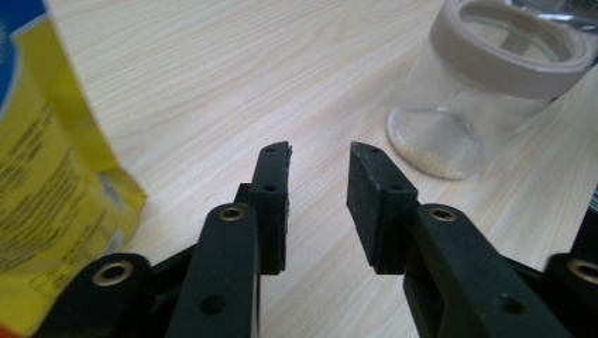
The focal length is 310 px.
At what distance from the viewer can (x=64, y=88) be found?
0.10 meters

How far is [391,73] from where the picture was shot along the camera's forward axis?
0.28m

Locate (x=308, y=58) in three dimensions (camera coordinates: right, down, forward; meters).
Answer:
(0.010, -0.101, 0.279)

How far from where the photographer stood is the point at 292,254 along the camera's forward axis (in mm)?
171

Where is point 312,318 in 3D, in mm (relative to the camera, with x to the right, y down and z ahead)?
(8, 75, 152)

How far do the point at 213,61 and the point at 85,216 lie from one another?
181 millimetres

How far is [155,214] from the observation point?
0.573ft

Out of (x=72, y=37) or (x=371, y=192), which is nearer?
(x=371, y=192)

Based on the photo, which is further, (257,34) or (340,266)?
(257,34)

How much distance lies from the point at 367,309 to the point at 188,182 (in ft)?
0.41

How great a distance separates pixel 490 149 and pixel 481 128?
0.03m

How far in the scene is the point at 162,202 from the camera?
0.590ft

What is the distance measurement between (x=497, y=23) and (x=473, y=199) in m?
0.12

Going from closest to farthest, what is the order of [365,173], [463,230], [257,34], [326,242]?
[463,230], [365,173], [326,242], [257,34]

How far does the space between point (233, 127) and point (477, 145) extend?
0.545ft

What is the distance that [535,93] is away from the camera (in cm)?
15.2

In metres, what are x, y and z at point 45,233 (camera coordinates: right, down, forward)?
(-0.084, 0.022, 0.101)

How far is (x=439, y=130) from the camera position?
0.19m

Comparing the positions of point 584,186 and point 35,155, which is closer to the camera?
point 35,155

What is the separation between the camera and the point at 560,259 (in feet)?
0.20

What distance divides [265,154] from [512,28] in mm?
185

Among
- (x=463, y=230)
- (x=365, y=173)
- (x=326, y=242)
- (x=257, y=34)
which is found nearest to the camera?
(x=463, y=230)

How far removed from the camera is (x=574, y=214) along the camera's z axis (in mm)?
211
